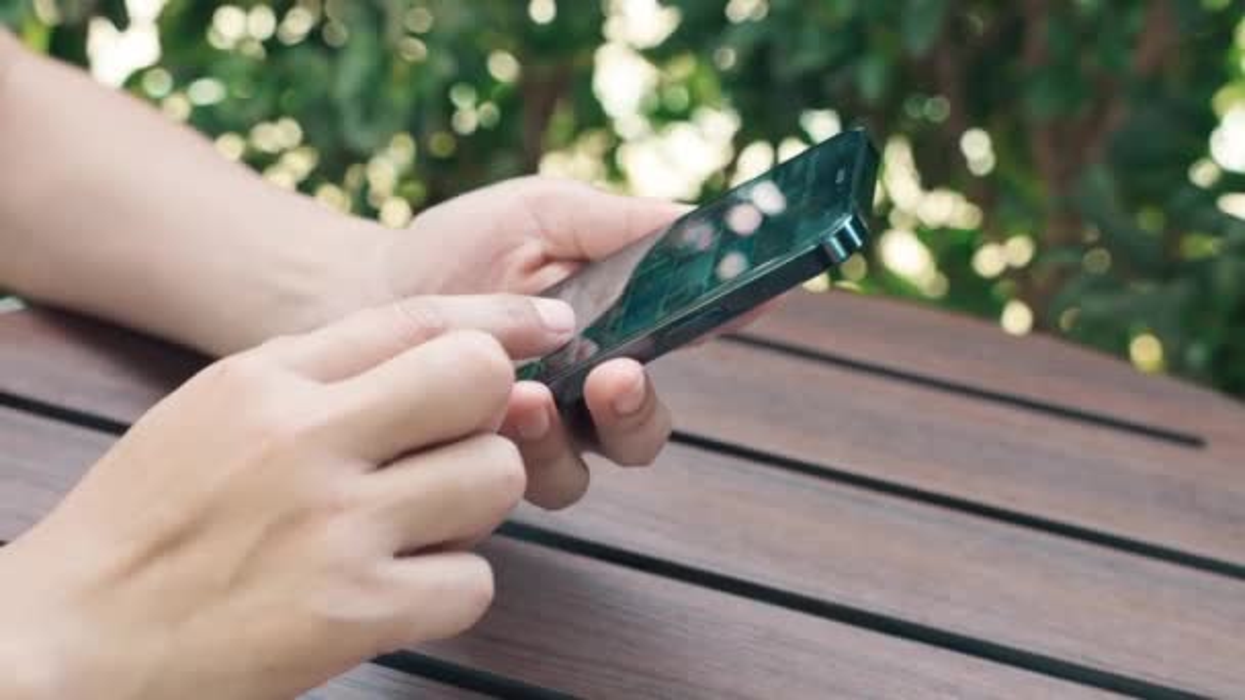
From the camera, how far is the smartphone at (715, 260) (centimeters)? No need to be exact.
78

